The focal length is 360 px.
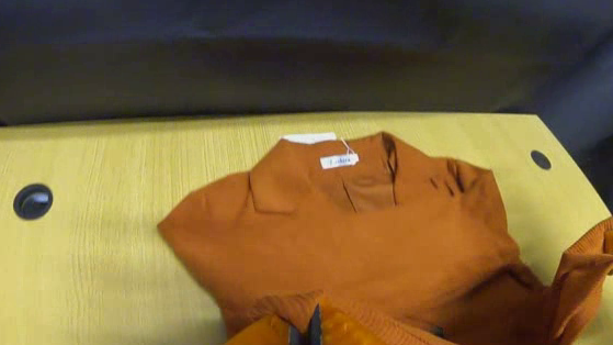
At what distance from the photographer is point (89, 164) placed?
0.395m

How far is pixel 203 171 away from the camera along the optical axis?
0.422m

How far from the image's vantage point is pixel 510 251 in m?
0.390

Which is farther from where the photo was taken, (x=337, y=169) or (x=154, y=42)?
(x=337, y=169)

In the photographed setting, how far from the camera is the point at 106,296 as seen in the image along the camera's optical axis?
0.287 metres

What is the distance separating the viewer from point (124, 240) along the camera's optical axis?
0.335 meters

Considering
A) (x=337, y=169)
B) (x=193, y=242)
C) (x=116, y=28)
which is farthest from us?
(x=337, y=169)

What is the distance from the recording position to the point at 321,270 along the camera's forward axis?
0.344 metres

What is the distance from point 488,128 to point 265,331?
0.634m

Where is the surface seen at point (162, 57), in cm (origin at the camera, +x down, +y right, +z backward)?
(-13.5, -15.0, -32.6)

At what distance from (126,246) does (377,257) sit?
10.65 inches

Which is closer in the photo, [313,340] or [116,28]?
[313,340]

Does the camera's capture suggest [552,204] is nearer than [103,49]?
No

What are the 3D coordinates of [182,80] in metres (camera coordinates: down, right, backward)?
(-0.118, -0.142, -0.370)

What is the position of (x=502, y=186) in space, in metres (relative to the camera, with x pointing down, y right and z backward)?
(0.026, 0.314, -0.500)

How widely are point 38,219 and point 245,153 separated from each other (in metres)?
0.285

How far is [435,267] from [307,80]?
0.963 ft

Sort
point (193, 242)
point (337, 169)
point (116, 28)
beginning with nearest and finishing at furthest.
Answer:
point (116, 28) → point (193, 242) → point (337, 169)

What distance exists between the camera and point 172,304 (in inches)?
11.75

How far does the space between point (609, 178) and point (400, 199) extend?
634 millimetres

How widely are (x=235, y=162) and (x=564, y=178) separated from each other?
0.614 metres

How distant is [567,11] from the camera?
35.5 centimetres

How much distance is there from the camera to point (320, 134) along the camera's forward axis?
494mm
